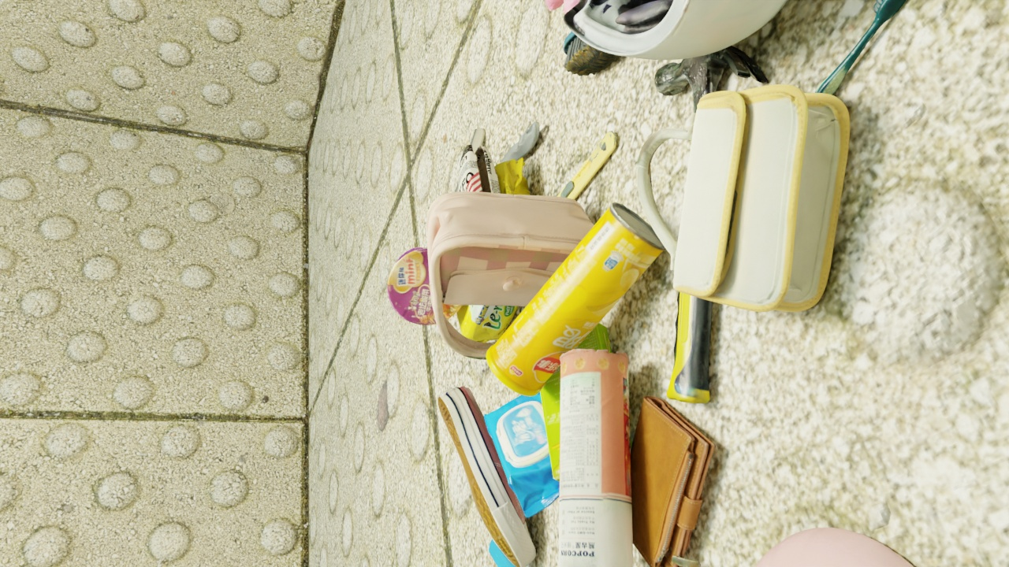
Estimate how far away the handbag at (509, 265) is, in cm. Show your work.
Opposite edges: (481, 192), (481, 358)
True span ~ 20.1 cm
Span in pixels = 358 - 192 = 166 px
Focal length ~ 720 px
Distance from the camera = focal length * true span / span in pixels = 720 * 20.1 / 166 = 87.2 cm
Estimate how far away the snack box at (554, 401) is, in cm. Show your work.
Opposite edges: (606, 327), (551, 468)
True span ~ 16.1 cm
Span in pixels = sqrt((606 - 551)**2 + (468 - 327)**2) = 151 px
Distance from the camera = focal length * true span / span in pixels = 720 * 16.1 / 151 = 76.8 cm
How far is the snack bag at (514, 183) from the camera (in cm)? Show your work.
Opposite edges: (522, 158), (473, 341)
True span ~ 26.7 cm
Span in pixels = sqrt((522 - 473)**2 + (341 - 158)**2) = 189 px
Distance from the camera = focal length * true span / span in pixels = 720 * 26.7 / 189 = 101.7 cm
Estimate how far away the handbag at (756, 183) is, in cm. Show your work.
Opposite edges: (755, 87), (755, 311)
True span ~ 17.7 cm
Span in pixels = 311 - 87 = 224 px
Distance from the camera = focal length * true span / span in pixels = 720 * 17.7 / 224 = 56.9 cm
